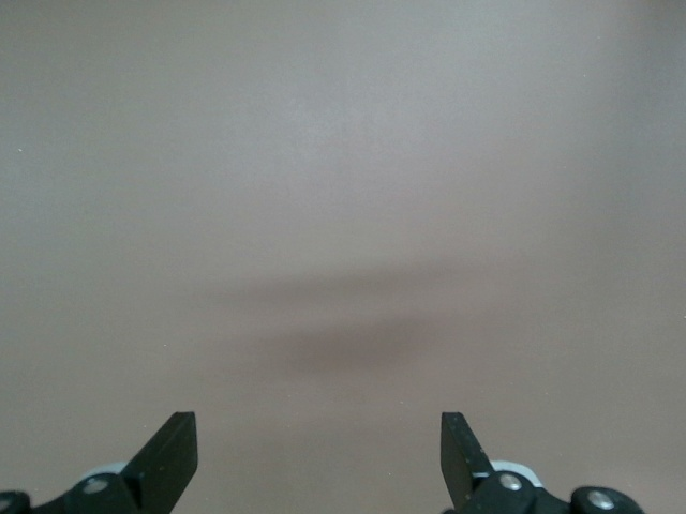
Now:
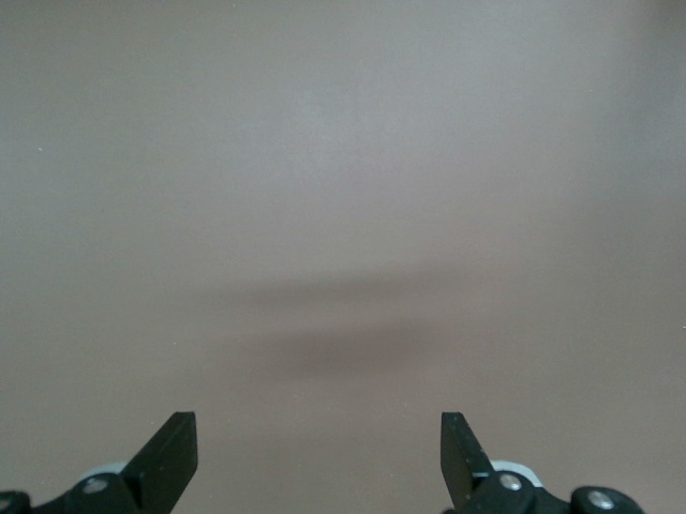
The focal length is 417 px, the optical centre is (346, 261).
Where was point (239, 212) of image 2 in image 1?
[226, 210]
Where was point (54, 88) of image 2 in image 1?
[31, 87]
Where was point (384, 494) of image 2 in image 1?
[383, 494]
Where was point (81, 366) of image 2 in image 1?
[71, 372]
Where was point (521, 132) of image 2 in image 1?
[515, 120]
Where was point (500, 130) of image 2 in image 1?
[492, 118]
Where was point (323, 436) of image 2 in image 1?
[319, 437]
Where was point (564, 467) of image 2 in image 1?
[567, 463]
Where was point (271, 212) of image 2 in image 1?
[259, 209]
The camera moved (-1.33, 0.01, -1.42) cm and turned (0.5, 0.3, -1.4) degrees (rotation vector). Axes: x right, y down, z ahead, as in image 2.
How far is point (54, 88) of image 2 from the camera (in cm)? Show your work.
In image 1: (31, 87)
Lens distortion: small
Corrected for the turn = (31, 87) rotated by (-0.5, -0.3, 1.4) degrees = (33, 83)
Shift in x = 33 − 54 = -21 px
Pixels from centre = 33 − 346 = -313 px
Depth = (focal length × move right − pixels from centre × move ahead) / shift = (417 × (-1.33) − (-313) × (-1.42)) / (-21) = (-554.61 − 444.46) / (-21) = -999.07 / (-21) = 47.6 cm
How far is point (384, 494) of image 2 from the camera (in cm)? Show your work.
In image 1: (383, 494)
Lens distortion: small
Corrected for the turn = (383, 494) rotated by (-0.5, -0.3, 1.4) degrees = (375, 500)
Shift in x = 375 − 384 = -9 px, too small to triangulate
Depth by eye ≈ 57.7 cm
